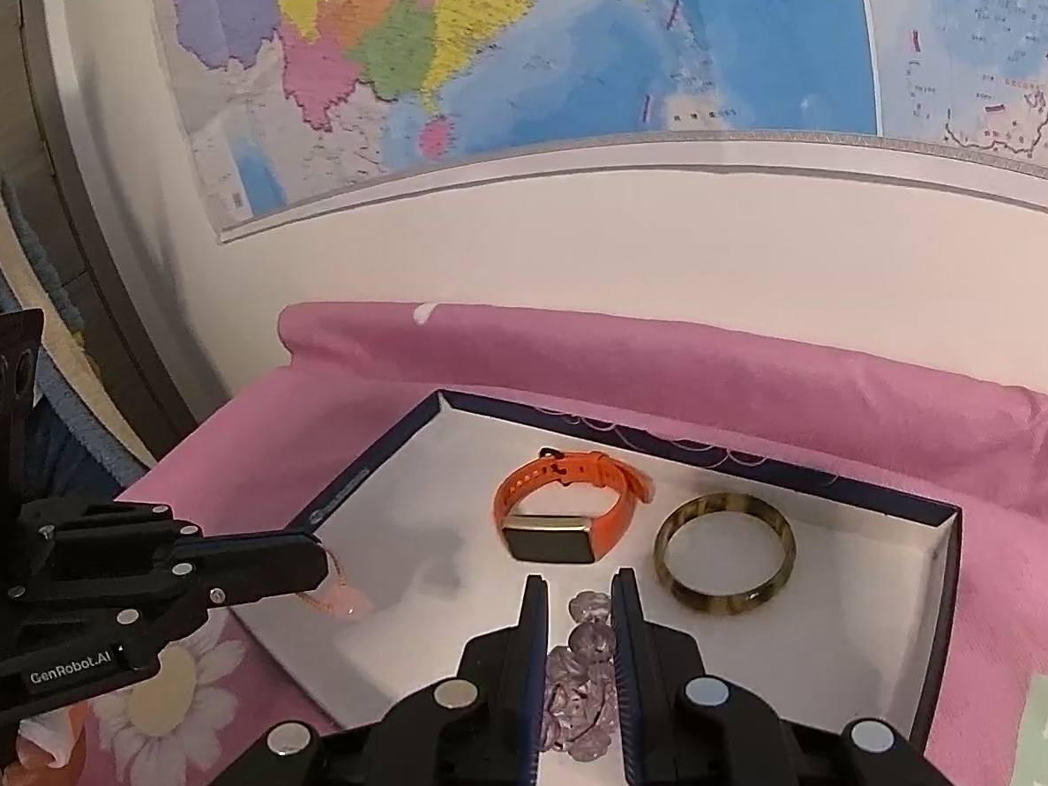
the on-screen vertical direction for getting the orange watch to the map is up
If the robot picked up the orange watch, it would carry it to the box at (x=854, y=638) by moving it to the right in the frame.
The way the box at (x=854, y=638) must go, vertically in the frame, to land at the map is up.
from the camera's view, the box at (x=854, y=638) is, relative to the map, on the right.
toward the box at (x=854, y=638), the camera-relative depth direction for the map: closer
